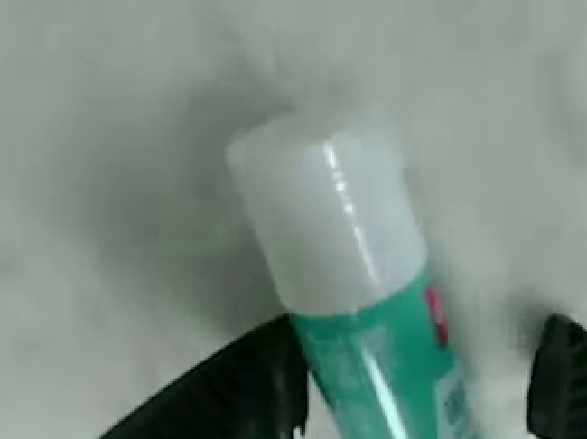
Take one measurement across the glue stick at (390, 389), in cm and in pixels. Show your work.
Real size ≈ 2.3 cm
Endpoints: (331, 413), (460, 363)
Size in pixels = √((460 − 331)² + (413 − 363)²) = 138 px
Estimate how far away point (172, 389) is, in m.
0.11
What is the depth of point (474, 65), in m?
0.13
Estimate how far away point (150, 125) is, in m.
0.13
